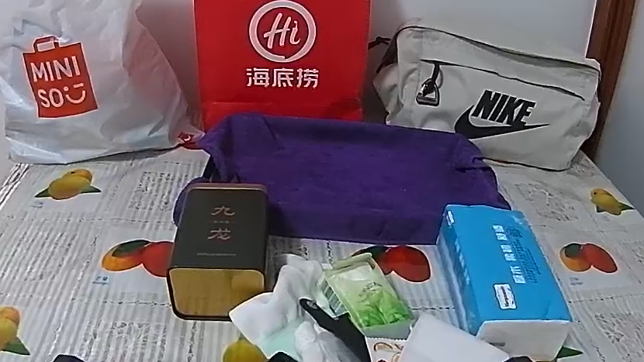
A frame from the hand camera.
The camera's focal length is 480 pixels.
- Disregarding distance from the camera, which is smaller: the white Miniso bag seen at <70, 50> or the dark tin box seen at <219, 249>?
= dark tin box
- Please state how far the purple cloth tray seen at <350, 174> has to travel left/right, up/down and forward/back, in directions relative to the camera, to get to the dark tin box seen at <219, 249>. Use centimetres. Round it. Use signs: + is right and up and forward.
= (-13, -8, -21)
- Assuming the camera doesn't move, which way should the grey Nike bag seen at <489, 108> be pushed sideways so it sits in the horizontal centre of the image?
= left
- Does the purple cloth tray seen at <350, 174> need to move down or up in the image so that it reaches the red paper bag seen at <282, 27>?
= up
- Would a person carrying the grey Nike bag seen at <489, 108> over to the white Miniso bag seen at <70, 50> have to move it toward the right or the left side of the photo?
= left
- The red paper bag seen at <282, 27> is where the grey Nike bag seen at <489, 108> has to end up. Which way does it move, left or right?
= left
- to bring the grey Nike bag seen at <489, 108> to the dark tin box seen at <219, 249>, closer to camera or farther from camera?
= closer
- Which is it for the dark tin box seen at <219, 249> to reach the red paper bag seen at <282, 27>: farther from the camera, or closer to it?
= farther
